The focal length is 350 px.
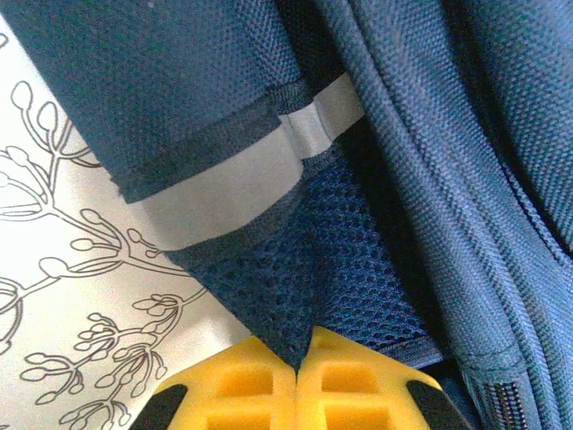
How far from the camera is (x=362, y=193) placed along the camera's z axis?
0.079 metres

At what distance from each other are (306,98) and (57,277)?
0.067 metres

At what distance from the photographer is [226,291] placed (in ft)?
0.209

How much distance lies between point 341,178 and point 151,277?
0.055 metres

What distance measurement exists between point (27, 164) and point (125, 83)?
3.8cm

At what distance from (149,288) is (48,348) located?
0.081ft

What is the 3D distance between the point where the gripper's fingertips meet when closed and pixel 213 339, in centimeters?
2.7

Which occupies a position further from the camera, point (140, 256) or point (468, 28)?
point (140, 256)

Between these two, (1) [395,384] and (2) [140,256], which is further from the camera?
(2) [140,256]

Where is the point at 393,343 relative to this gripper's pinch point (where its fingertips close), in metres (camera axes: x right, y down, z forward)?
(0.026, 0.000, 0.000)

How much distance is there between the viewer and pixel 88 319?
8.3 cm

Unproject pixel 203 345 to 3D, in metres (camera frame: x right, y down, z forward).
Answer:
(-0.025, 0.038, 0.102)

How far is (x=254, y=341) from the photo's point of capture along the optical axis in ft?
0.264

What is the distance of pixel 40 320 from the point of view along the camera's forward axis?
7.7 cm

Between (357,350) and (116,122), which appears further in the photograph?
(357,350)

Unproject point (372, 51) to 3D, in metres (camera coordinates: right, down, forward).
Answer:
(0.014, -0.028, 0.058)

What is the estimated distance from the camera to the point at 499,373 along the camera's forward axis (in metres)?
0.078

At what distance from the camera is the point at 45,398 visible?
0.079 m

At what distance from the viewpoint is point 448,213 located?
6.6cm

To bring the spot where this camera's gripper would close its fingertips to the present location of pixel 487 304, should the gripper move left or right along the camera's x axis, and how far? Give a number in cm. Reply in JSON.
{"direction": "right", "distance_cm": 3.9}

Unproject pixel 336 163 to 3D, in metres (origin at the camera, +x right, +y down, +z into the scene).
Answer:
(0.010, -0.011, 0.077)

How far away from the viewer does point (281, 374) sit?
2.67 inches
